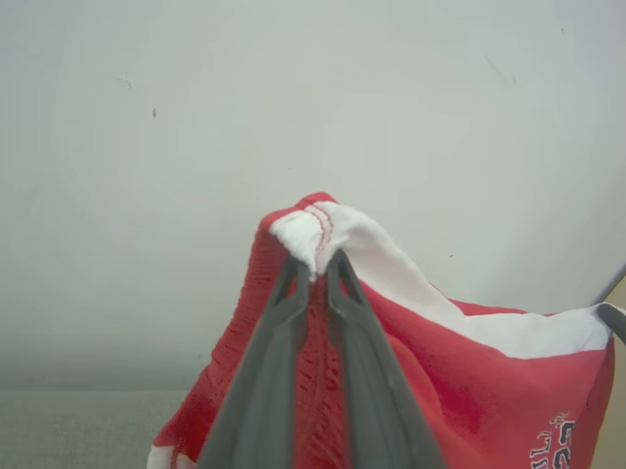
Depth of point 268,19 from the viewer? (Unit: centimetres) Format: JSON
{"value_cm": 33.9}
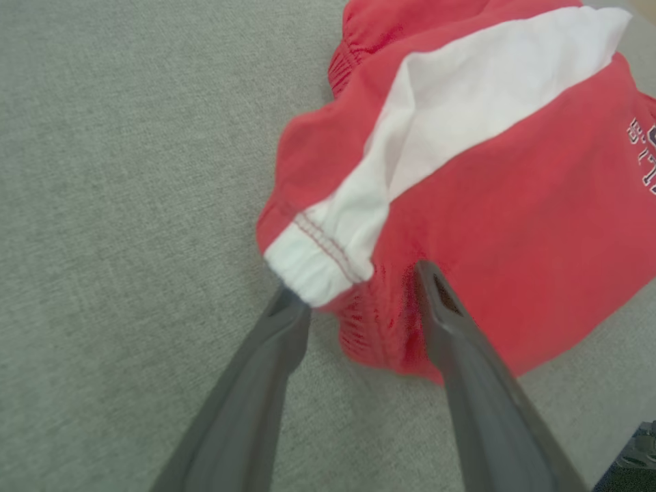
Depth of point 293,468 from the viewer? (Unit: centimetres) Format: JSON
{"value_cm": 10.6}
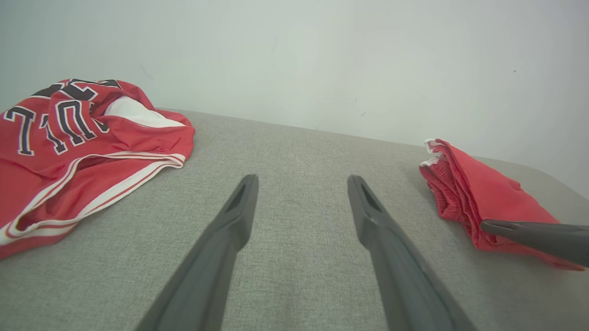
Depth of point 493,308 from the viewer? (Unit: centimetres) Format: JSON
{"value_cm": 19.4}
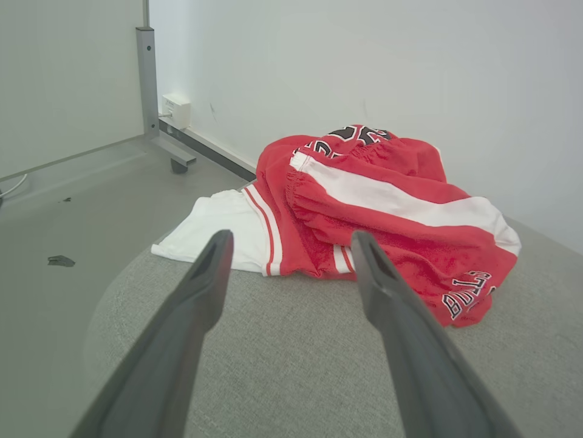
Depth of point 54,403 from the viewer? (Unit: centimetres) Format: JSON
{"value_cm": 37.4}
